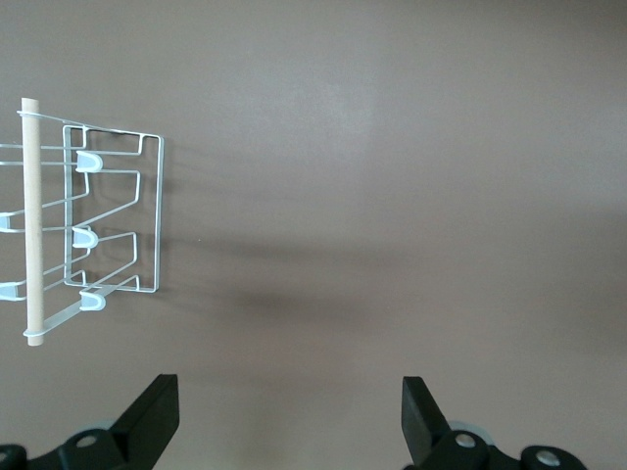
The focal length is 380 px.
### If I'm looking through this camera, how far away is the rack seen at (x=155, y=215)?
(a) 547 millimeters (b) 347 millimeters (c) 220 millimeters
a

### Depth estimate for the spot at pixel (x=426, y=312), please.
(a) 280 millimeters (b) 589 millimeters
b

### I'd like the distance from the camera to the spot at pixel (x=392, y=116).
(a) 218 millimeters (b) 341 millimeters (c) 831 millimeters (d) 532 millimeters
d

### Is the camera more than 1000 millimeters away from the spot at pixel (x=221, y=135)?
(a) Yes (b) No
b

